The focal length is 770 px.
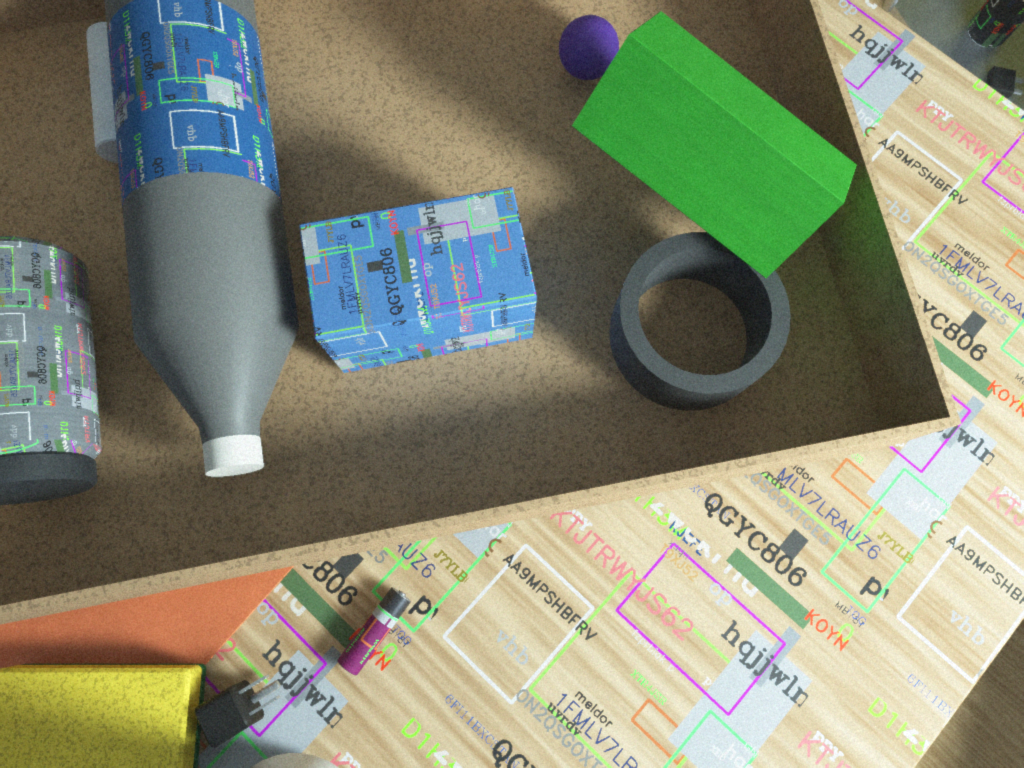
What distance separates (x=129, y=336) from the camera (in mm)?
482

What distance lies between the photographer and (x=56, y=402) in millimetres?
410

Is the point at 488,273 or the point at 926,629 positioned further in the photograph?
the point at 926,629

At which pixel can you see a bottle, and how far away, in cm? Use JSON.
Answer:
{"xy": [202, 214], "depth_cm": 40.8}

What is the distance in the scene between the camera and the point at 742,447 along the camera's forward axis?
0.47 m

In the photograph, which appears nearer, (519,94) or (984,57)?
(519,94)

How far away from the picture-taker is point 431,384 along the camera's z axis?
0.48m

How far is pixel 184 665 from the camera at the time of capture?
42.8 centimetres

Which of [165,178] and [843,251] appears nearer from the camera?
[165,178]

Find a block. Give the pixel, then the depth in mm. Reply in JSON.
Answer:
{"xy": [714, 144], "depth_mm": 402}

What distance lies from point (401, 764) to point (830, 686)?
0.25 m

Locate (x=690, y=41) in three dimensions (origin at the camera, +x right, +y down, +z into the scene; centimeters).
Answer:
(9.8, -18.7, 42.1)

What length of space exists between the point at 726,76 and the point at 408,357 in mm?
240

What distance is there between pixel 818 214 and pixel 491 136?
223 mm

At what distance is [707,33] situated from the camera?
53.6 centimetres

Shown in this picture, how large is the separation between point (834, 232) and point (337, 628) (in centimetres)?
38.7

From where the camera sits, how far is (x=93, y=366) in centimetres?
44.7

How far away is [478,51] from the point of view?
1.743 ft

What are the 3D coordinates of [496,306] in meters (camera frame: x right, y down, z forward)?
(-0.008, -0.042, 0.412)
